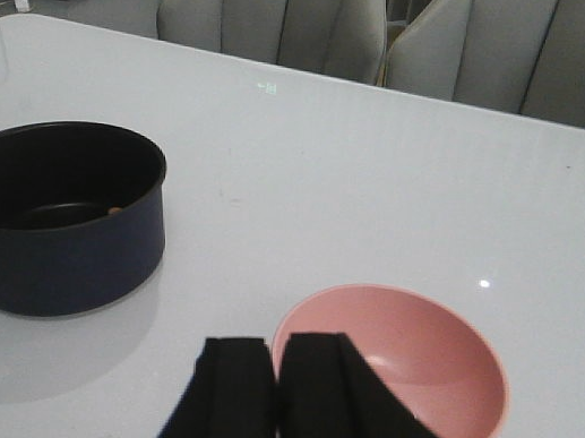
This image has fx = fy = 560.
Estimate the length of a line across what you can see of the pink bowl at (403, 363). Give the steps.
Actual size ≈ 13.2 cm
Opposite edges: (292, 311), (506, 402)
Size in pixels = √((506 − 292)² + (402 − 311)²) = 233 px
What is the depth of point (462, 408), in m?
0.336
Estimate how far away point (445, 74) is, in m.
1.037
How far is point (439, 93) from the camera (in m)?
1.048
